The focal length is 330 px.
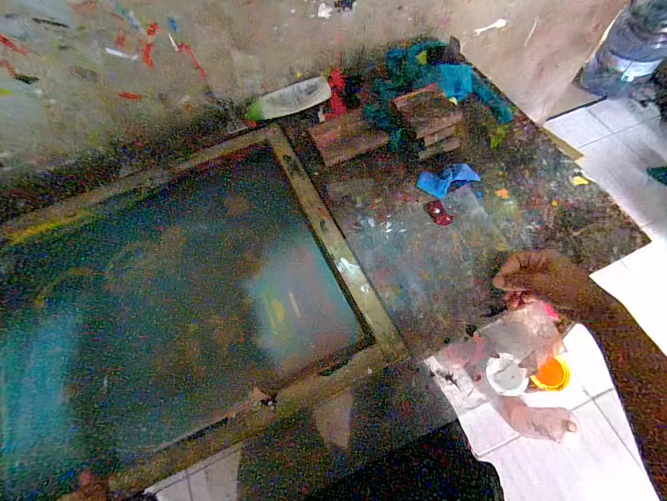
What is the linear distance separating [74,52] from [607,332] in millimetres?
799

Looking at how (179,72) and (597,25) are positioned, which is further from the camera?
(597,25)

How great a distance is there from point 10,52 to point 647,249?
1759mm

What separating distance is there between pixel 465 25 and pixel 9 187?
936 mm

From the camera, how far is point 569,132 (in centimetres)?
144.4

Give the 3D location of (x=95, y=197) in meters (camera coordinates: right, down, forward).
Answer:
(-0.399, -0.090, 0.552)

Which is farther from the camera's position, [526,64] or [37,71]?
[526,64]

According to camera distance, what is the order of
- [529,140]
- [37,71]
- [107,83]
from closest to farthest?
[37,71] < [107,83] < [529,140]

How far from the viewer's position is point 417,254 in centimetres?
52.1

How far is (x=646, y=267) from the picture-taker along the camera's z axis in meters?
1.176

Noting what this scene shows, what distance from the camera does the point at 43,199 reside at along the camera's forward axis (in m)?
0.606

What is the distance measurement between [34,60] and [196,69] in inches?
8.77

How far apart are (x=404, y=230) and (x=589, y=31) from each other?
0.848m

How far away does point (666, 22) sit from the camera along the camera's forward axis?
122.9 centimetres

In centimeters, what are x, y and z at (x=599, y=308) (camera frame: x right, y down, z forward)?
(30.8, 6.7, 38.0)

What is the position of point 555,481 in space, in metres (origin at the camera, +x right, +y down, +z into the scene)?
(0.586, 0.611, 0.870)

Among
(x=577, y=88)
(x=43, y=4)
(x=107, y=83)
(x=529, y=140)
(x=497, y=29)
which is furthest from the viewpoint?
(x=577, y=88)

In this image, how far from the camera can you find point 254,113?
637 mm

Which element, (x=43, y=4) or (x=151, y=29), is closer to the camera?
(x=43, y=4)

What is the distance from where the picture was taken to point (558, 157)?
59.1 cm

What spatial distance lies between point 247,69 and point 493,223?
0.516m

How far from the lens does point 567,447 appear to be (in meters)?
0.880

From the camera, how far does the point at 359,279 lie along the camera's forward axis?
46.9cm
